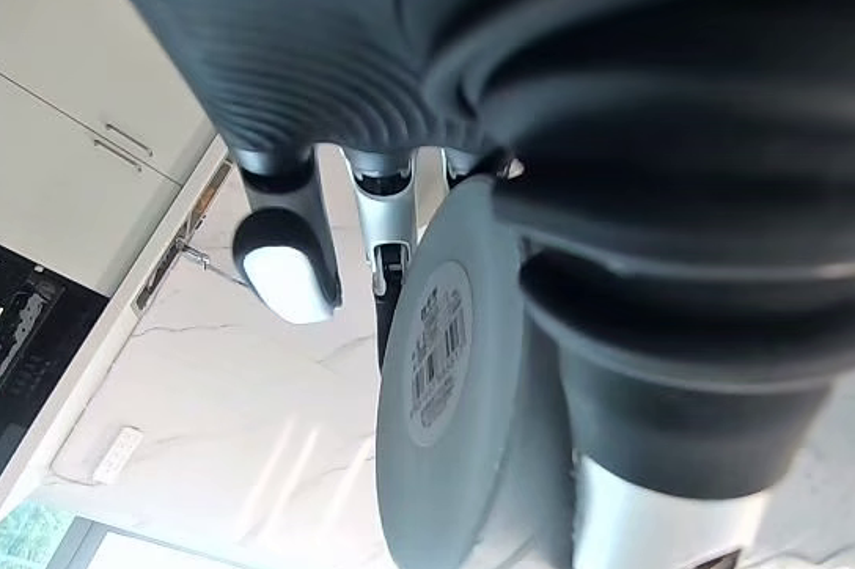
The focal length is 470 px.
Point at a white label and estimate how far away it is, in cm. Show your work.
Position in the image: (439, 338)
Endpoints: (426, 444), (449, 263)
Apparent size = sqrt((449 - 426)^2 + (444 - 263)^2) = 182 px
True size: about 3.6 cm
Distance from the camera = focal length * true size / apparent size = 470 * 3.6 / 182 = 9.3 cm
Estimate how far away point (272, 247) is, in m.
0.107
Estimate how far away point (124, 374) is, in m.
1.362
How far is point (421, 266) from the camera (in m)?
0.110
